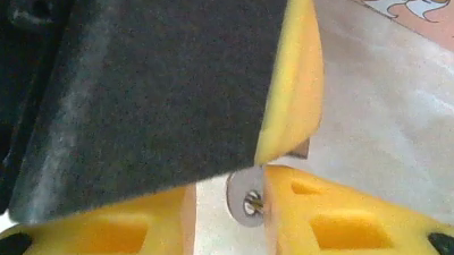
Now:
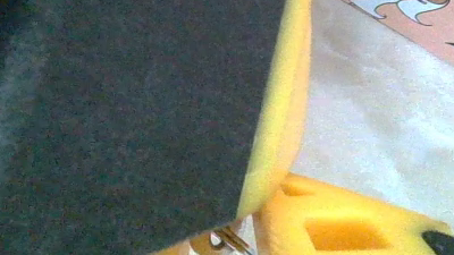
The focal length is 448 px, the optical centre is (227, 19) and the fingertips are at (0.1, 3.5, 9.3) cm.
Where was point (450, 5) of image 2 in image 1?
[451, 3]
